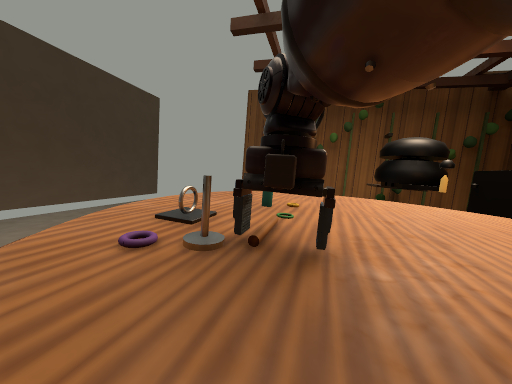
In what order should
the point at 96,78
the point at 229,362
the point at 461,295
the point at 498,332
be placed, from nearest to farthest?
the point at 229,362, the point at 498,332, the point at 461,295, the point at 96,78

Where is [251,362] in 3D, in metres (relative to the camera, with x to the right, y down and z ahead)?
(-0.002, 0.089, 0.104)

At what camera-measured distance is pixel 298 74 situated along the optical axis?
6.14 inches

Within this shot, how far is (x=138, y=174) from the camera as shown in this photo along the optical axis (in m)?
5.785

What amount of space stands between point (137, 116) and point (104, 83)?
1.032m

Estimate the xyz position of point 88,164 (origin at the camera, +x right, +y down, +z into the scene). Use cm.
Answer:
(-377.3, -61.9, 449.6)

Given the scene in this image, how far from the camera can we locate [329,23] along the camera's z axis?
0.355 ft

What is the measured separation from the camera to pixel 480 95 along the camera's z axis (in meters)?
3.760

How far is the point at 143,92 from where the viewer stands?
5651 mm

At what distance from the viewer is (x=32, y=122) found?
355.5 centimetres

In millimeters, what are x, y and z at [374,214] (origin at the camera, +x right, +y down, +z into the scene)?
(345, 65, 580)

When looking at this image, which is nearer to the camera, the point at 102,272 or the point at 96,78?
the point at 102,272

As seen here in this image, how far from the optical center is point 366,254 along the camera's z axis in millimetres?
266

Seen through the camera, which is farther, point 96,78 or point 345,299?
point 96,78

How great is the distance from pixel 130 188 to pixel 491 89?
8.260m

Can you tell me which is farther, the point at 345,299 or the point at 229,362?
the point at 345,299

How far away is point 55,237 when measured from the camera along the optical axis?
0.786 ft

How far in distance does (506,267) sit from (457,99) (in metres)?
5.414

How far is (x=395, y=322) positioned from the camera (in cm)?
14.2

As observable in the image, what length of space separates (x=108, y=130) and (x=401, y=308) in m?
6.166

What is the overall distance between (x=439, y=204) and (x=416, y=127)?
1643 millimetres

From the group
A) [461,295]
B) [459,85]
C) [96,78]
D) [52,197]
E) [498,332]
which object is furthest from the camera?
[96,78]

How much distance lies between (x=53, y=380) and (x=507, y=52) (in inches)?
180.86
